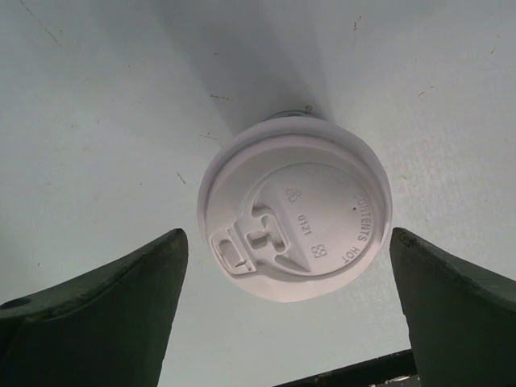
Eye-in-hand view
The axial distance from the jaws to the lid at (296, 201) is 0.007 meters.
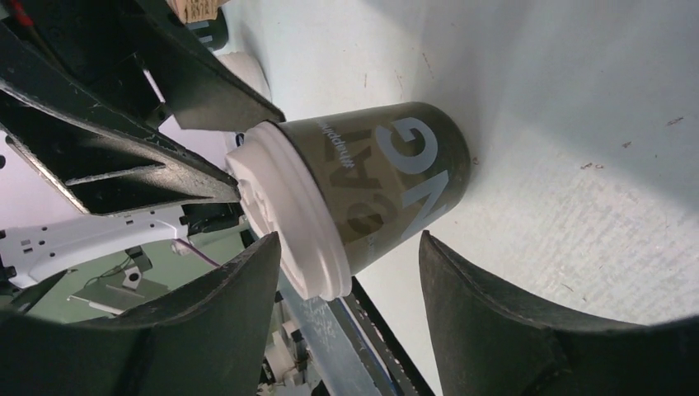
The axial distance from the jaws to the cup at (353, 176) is 0.015 meters.
